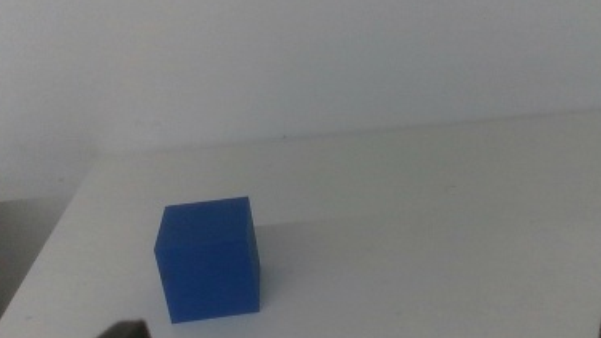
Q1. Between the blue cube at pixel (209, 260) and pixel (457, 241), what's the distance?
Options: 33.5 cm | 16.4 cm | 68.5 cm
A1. 16.4 cm

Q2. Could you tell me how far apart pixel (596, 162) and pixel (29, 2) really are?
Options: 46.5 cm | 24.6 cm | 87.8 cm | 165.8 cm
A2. 46.5 cm

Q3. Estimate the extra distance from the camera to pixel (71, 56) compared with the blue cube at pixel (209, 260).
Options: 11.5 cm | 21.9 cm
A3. 21.9 cm

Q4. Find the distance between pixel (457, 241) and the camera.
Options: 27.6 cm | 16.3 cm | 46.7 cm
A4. 46.7 cm

